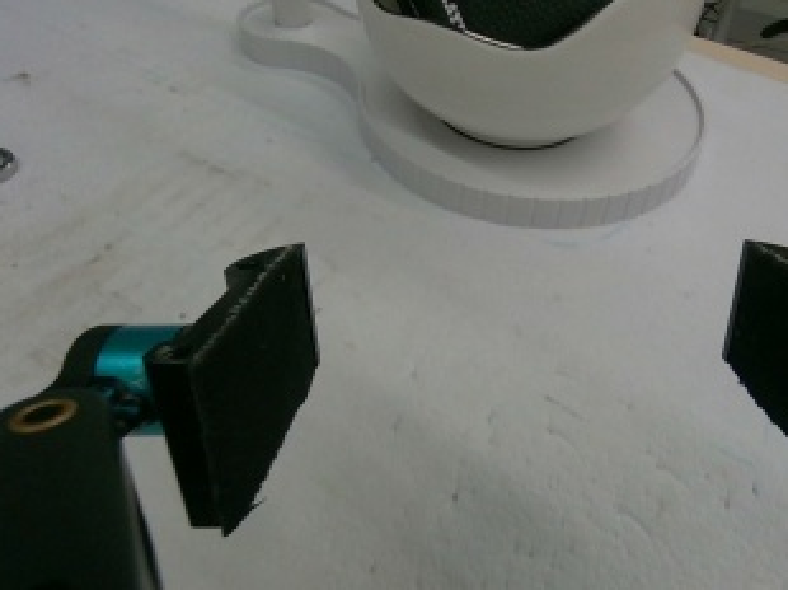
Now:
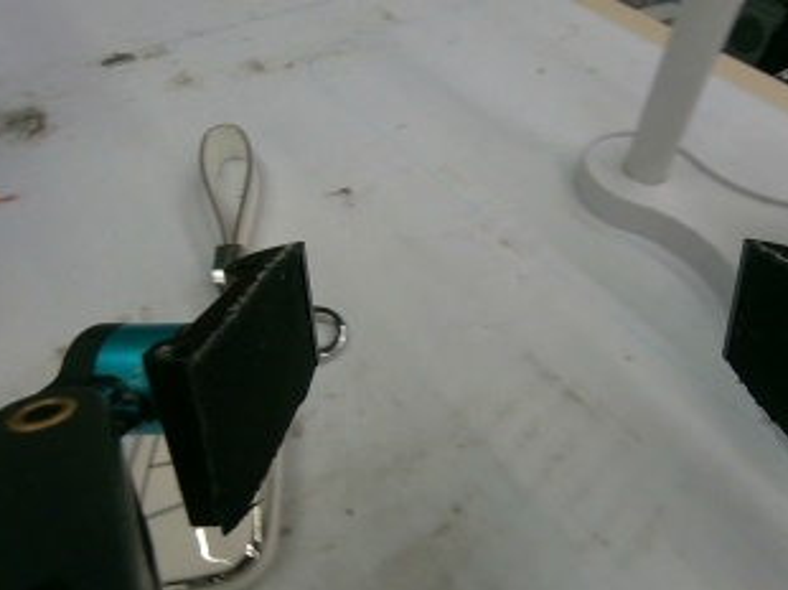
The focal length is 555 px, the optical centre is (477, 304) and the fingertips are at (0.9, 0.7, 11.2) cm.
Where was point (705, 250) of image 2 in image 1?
[337, 64]
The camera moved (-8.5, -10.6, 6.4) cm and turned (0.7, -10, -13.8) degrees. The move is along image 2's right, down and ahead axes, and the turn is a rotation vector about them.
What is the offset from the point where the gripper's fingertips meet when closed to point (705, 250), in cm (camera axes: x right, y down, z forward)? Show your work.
Match in image 1: (337, 64)
Lens distortion: small
With the camera's turn undone = (337, 64) rotated by (-0.7, 10, 13.8) degrees = (495, 62)
Disparity in x = 495 - 705 = -210 px
Pixels from centre = 495 - 477 = 18 px
Depth = (focal length * move right - pixels from centre * move ahead) / disparity = (555 * (-8.5) - 18 * 6.4) / (-210) = (-4717.5 - 115.2) / (-210) = -4832.7 / (-210) = 23.0 cm
Right of the camera = (x - centre x) * depth / focal length = (705 - 477) * 23.0 / 555 = 9.4 cm
Down from the camera = (y - centre y) * depth / focal length = (250 - 304) * 23.0 / 555 = -2.2 cm
Offset = (right, down, depth) - fingertips = (9.4, -2.2, 23.0) - (0.9, 0.7, 11.2) = (8.5, -2.9, 11.8) cm
Between the fingers? no
